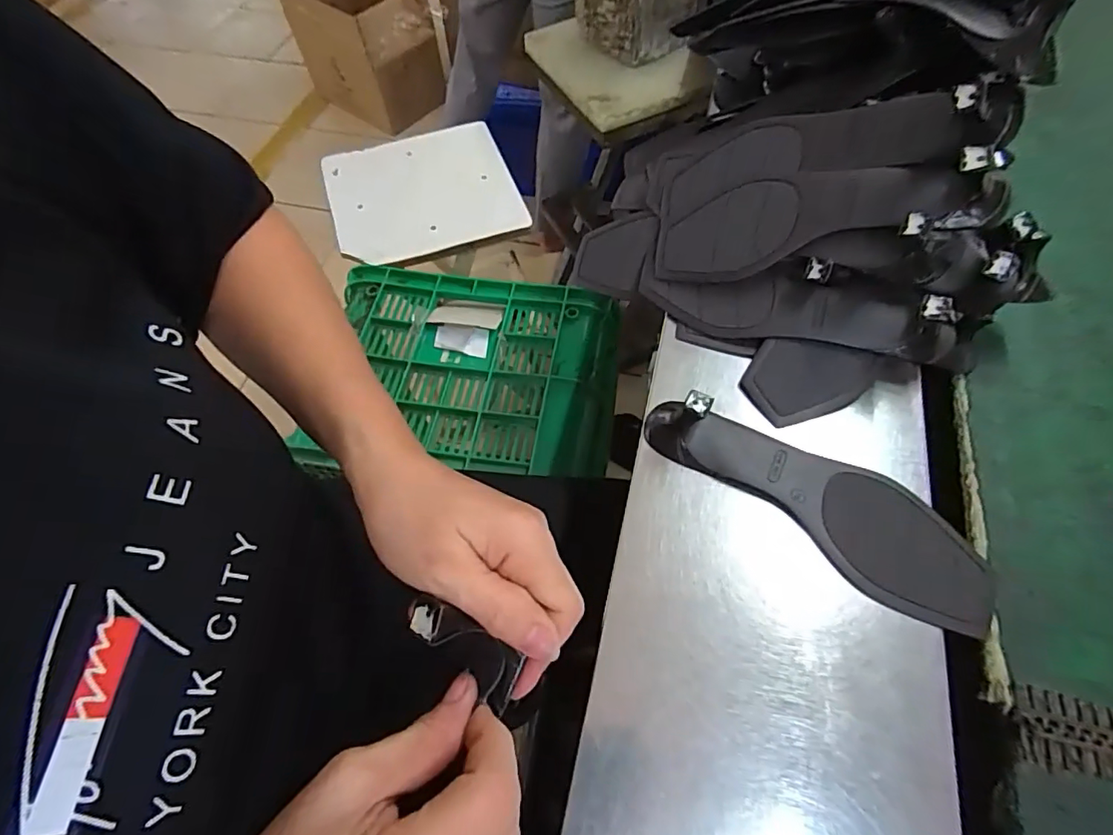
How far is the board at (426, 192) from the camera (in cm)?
90.8
